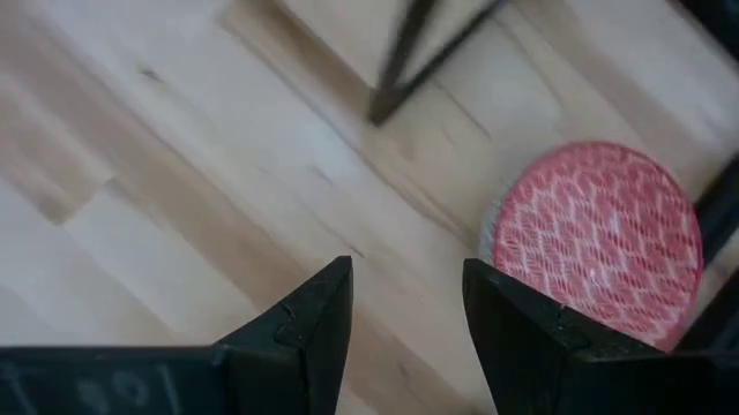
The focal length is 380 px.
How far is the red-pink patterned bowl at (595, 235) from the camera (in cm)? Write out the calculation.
Actual size ~ 11.8 cm
Edges: (514, 184), (701, 278)
Size in pixels = sqrt((701 - 514)**2 + (278 - 184)**2) = 209 px
Distance from the camera = focal length * actual size / size in pixels = 380 * 11.8 / 209 = 21.5 cm
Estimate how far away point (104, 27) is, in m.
0.225
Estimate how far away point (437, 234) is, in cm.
24.7
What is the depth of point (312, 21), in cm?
24.0
